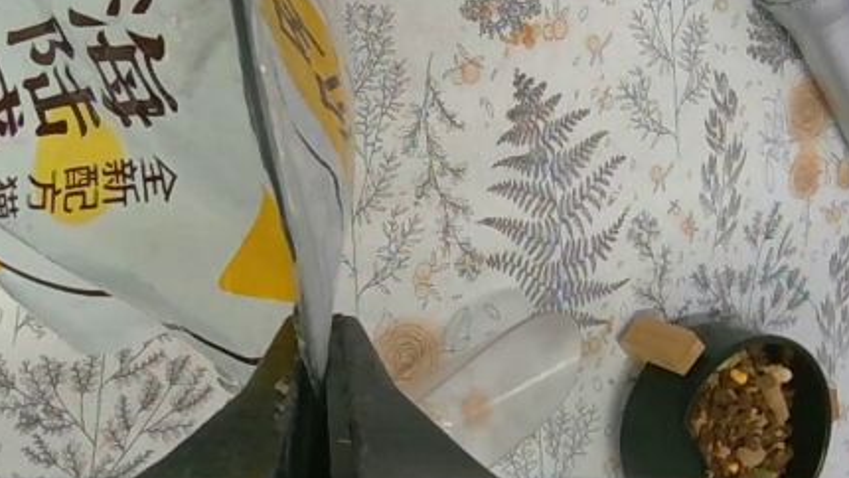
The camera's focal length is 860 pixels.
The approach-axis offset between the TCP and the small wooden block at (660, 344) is 17.1 centimeters.
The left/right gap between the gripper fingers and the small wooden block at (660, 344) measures 18.5 centimeters to the right.
